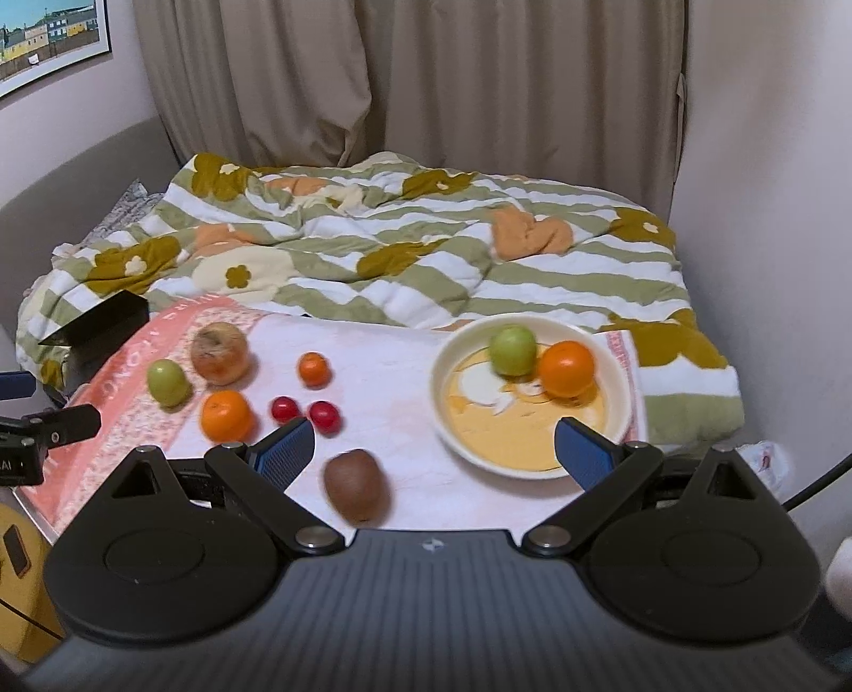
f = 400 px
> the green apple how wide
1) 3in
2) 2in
2
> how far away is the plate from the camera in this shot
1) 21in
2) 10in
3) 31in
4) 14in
4
